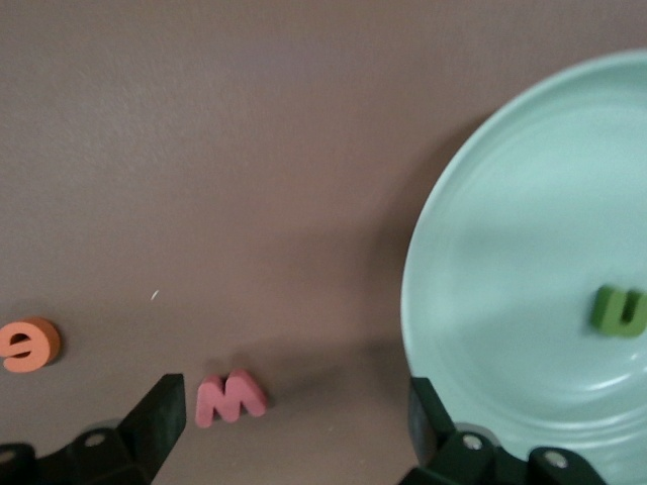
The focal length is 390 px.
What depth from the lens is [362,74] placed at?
178 millimetres

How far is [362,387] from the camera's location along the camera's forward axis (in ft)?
0.659

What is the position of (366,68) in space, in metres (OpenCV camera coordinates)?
(0.018, -0.080, 0.177)

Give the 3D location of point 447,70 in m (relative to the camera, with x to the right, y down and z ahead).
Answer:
(0.056, -0.080, 0.178)

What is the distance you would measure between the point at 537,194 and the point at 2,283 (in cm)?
26.0

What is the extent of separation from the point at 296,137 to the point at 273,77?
0.095 ft

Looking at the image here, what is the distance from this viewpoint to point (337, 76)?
17.8 cm

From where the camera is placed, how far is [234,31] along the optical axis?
0.174m

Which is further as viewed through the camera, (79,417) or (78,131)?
(79,417)

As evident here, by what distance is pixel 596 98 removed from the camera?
6.69 inches

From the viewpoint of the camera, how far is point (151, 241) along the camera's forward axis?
7.39 inches

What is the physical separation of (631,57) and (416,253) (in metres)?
0.114

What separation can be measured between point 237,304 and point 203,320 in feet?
0.062

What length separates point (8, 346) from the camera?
18.7 centimetres

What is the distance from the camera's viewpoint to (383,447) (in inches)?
8.13

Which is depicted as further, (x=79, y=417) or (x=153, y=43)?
(x=79, y=417)
